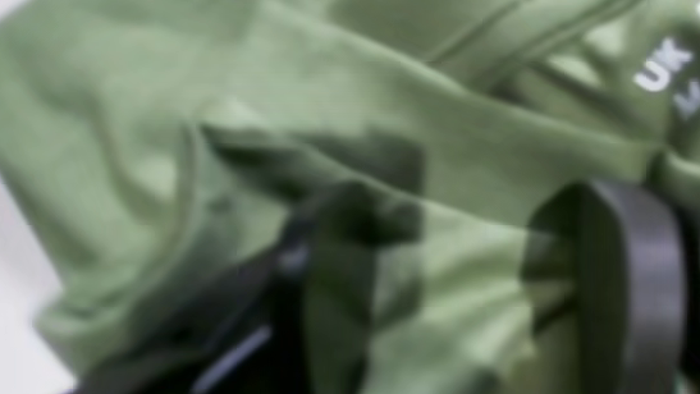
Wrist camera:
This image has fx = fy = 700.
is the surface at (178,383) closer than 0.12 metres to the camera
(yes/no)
Yes
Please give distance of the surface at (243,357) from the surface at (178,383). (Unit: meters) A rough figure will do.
0.01 metres
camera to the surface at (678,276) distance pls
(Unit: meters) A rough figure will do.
0.08 metres
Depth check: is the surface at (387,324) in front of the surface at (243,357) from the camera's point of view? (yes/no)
No
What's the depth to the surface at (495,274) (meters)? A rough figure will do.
0.12 metres
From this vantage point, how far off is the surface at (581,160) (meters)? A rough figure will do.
0.12 metres
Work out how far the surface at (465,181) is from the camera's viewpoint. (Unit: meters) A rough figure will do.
0.13 metres
